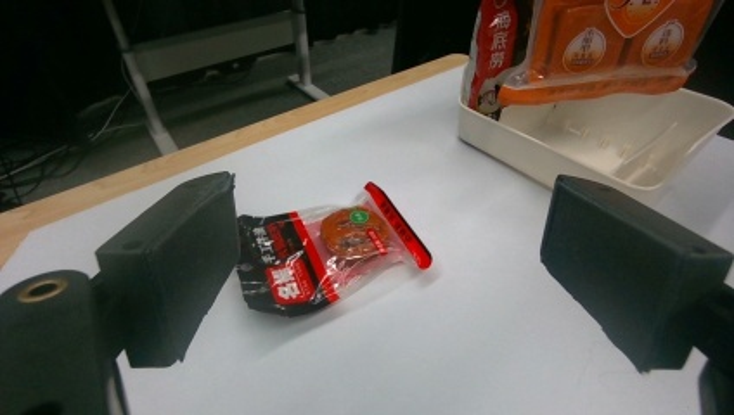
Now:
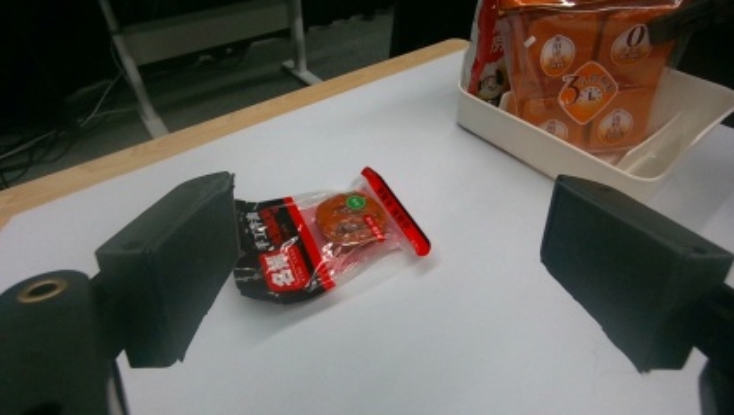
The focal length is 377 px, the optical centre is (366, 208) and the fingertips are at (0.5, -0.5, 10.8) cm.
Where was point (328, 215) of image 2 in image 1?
[332, 229]
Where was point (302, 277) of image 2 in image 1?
[307, 290]
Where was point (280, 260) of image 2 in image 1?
[286, 274]
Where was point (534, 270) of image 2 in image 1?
[534, 282]
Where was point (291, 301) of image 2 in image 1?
[297, 314]
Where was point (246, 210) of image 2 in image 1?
[253, 224]
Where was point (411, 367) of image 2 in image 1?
[413, 377]
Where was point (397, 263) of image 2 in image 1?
[399, 276]
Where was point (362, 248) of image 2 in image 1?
[365, 261]
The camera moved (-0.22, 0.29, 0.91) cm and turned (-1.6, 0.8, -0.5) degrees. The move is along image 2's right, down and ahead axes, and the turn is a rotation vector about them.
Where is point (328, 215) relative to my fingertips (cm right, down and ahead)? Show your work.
Match in image 1: (332, 229)
Lens distortion: small
Without the rotation = (332, 229) rotated by (1.6, -0.8, 0.5) degrees = (327, 218)
Parallax in y = 218 − 215 = 3 px, too small to triangulate
Depth ≈ 32.2 cm
Right of the camera = (x − centre x) × depth ÷ focal length = (328 − 366) × 32.2 ÷ 377 = -3.2 cm
Down from the camera = (y − centre y) × depth ÷ focal length = (215 − 208) × 32.2 ÷ 377 = 0.6 cm
Offset = (right, down, depth) − fingertips = (-3.2, 0.6, 32.2) − (0.5, -0.5, 10.8) = (-3.7, 1.1, 21.4) cm
Between the fingers? no
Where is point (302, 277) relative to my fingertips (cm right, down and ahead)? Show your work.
Match in image 1: (307, 290)
Lens distortion: small
Without the rotation = (307, 290) rotated by (1.6, -0.8, 0.5) degrees = (301, 279)
Parallax in y = 279 − 277 = 2 px, too small to triangulate
Depth ≈ 28.7 cm
Right of the camera = (x − centre x) × depth ÷ focal length = (302 − 366) × 28.7 ÷ 377 = -4.9 cm
Down from the camera = (y − centre y) × depth ÷ focal length = (277 − 208) × 28.7 ÷ 377 = 5.3 cm
Offset = (right, down, depth) − fingertips = (-4.9, 5.3, 28.7) − (0.5, -0.5, 10.8) = (-5.4, 5.8, 17.9) cm
Between the fingers? no
